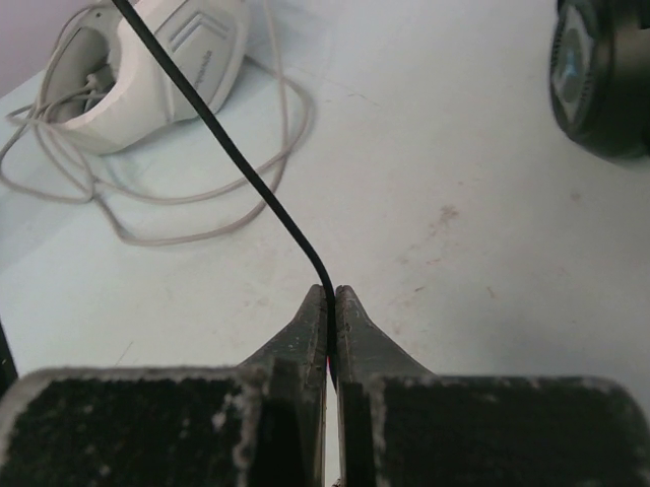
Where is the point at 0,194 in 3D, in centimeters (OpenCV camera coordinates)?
(-30.0, -4.6, 40.6)

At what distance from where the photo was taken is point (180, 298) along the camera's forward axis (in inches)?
11.19

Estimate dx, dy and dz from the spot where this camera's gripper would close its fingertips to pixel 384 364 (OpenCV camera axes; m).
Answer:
(0.009, 0.004, -0.068)

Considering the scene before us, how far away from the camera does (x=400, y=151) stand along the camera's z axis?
29.9cm

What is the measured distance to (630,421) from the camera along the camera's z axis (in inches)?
1.24

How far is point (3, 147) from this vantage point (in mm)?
447

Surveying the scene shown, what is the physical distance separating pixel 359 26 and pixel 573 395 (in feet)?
1.347

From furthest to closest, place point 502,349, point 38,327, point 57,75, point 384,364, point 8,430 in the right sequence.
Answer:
point 57,75 → point 38,327 → point 502,349 → point 384,364 → point 8,430

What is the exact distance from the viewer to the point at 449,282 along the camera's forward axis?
0.785 feet

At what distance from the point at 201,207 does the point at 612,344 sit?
0.267 meters

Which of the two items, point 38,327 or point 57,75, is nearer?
point 38,327

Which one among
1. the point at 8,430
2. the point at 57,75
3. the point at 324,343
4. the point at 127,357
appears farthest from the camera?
the point at 57,75

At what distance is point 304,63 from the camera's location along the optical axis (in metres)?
0.381

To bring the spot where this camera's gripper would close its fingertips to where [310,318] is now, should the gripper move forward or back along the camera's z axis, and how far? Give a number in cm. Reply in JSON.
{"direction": "back", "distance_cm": 3.9}

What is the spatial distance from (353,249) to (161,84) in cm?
19.2

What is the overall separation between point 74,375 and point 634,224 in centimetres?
26.7

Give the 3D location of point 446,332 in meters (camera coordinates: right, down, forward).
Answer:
(0.063, 0.046, 0.225)

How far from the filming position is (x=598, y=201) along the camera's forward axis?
239 mm

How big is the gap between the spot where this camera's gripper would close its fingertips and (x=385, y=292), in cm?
10.3

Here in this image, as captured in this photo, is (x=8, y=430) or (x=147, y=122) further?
(x=147, y=122)

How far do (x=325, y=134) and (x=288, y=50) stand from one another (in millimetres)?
123

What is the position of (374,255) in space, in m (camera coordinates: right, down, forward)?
(0.030, 0.007, 0.261)

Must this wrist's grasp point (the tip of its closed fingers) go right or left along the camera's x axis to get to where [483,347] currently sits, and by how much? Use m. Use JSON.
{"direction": "right", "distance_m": 0.077}

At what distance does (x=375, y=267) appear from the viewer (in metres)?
0.257

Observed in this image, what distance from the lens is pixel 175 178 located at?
34.9cm

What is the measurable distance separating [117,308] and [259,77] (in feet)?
0.748

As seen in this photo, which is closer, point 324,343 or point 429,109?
point 324,343
